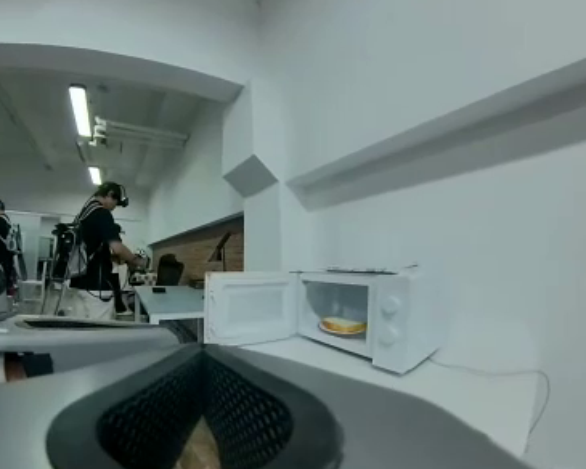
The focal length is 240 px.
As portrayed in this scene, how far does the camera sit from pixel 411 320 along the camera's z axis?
23.54 inches

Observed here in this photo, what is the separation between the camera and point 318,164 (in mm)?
1151

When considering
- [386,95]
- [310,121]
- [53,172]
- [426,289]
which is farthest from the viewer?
[53,172]

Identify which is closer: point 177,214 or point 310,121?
point 310,121

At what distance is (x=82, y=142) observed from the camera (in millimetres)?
2639

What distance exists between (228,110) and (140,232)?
14.962ft

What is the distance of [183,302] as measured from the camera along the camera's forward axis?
1613mm

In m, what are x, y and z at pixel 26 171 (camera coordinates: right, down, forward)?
(-5.762, -1.468, 3.166)

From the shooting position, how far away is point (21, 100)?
1814mm

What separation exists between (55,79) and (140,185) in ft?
10.755

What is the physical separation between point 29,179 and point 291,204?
6081 mm

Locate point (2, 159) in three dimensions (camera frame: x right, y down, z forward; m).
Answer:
(-6.253, -1.737, 2.730)

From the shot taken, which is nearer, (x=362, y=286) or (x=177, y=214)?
(x=362, y=286)

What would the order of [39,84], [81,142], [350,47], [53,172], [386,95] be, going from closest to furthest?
1. [386,95]
2. [350,47]
3. [39,84]
4. [81,142]
5. [53,172]

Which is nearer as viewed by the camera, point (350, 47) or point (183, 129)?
point (350, 47)

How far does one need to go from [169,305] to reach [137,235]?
429.2 centimetres

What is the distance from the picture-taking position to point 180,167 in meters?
3.273

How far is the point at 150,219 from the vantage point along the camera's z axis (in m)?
4.842

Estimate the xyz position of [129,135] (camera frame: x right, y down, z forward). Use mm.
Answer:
(-2241, -1450, 2757)

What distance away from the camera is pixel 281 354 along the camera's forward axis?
29.46 inches

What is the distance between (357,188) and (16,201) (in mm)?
6451

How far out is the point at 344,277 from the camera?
0.786 metres

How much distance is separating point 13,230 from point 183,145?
2845 millimetres
